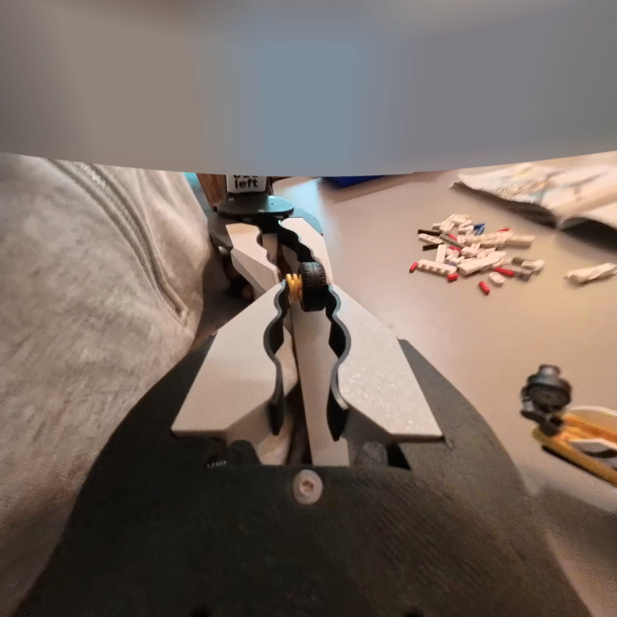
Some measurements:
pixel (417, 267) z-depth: 0.289 metres
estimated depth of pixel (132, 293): 0.126 metres
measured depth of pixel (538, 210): 0.308 metres
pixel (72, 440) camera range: 0.097 metres
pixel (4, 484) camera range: 0.079 metres
